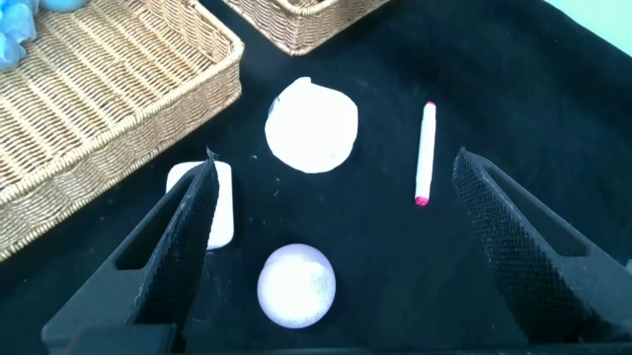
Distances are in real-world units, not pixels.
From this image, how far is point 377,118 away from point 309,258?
221mm

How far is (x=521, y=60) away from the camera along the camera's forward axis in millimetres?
527

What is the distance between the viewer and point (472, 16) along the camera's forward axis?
0.561 m

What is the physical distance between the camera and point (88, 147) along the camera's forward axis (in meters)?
0.252

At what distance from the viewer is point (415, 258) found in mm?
330

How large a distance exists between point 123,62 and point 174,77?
0.060m

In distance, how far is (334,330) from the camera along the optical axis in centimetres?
28.4

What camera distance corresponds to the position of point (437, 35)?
519 millimetres

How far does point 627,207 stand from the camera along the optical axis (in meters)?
0.416

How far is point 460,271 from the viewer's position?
33.2 centimetres

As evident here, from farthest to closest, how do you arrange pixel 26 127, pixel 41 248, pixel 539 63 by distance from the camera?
pixel 539 63, pixel 26 127, pixel 41 248

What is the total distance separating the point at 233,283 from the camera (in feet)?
0.944

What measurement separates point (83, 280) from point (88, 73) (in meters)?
0.228

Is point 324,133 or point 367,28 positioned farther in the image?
point 367,28

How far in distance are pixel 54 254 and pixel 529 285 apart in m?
0.339

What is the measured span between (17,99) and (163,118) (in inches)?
6.49

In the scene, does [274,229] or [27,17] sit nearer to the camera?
[274,229]

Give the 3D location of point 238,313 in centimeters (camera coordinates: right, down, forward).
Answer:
(-6.2, 11.9, 27.7)

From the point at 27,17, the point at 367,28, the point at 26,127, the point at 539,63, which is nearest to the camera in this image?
the point at 26,127

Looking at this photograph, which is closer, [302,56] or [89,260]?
[89,260]

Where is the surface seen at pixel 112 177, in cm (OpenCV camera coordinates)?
(-18.8, 0.1, 30.1)

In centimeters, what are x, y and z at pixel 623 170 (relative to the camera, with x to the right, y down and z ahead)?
(44.4, -0.9, 44.8)

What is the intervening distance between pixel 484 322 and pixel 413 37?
412 mm
